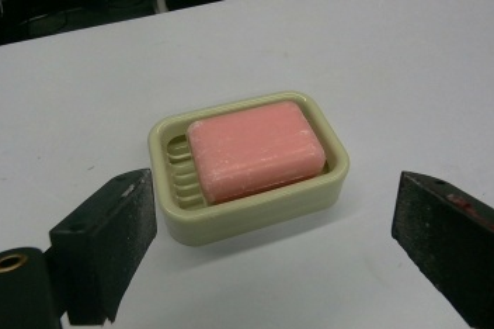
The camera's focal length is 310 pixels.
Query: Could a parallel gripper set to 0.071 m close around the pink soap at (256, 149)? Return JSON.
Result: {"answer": true}
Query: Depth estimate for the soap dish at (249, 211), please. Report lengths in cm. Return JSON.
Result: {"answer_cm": 18.0}
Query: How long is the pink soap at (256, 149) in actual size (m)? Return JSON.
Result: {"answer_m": 0.075}
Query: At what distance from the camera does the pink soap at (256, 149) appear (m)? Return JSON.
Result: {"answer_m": 0.181}
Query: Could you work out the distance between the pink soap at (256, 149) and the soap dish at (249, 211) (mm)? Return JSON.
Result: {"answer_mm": 37}
